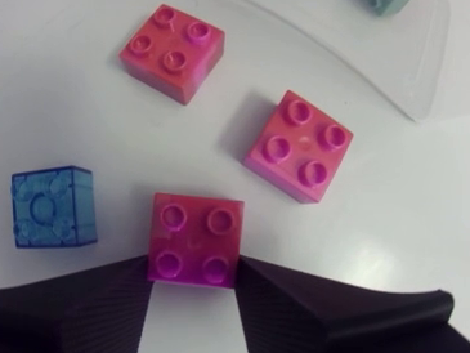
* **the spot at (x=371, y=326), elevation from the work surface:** 7.9 cm
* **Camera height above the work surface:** 12.0 cm
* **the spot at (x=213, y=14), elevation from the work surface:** 0.0 cm
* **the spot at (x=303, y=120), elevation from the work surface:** 2.3 cm
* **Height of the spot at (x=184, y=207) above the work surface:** 2.3 cm
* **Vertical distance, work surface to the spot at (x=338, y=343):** 7.9 cm
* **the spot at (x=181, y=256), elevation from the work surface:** 2.3 cm
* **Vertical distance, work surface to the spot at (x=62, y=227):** 1.8 cm
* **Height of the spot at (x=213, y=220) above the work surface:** 2.3 cm
